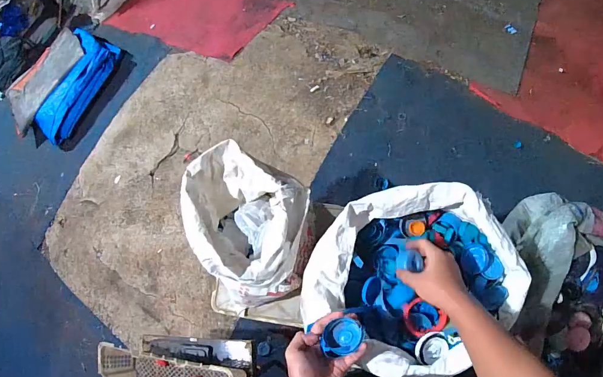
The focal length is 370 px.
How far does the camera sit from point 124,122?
6.218 ft

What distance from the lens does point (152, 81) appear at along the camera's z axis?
1.928m

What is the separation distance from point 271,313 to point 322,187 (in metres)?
0.606

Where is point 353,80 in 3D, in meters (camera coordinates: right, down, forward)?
(0.236, -0.529, 1.731)

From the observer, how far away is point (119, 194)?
70.06 inches

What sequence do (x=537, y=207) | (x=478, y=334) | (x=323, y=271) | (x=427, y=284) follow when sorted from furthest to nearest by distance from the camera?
(x=537, y=207), (x=323, y=271), (x=427, y=284), (x=478, y=334)

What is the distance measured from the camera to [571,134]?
1.461 meters

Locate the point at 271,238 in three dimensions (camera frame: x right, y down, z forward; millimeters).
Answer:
(-64, 105, 782)

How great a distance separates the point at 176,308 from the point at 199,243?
92.6 centimetres

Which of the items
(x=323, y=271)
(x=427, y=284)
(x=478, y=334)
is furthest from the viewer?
(x=323, y=271)

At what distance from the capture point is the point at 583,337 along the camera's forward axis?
0.613 metres

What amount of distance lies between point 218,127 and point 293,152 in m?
0.441

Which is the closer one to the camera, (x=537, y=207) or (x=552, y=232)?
(x=552, y=232)

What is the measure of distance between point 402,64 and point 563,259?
1.347m

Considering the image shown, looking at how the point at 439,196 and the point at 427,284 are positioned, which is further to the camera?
the point at 439,196

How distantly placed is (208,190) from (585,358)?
3.300 feet

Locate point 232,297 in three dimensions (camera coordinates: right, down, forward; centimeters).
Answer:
(-22.9, 34.2, 113.8)

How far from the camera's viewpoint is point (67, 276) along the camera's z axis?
1.714 m

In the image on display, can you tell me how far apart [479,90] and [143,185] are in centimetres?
174.2

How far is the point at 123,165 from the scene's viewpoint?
1833mm

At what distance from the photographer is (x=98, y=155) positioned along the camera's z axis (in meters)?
1.869

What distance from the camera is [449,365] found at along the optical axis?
52.9cm
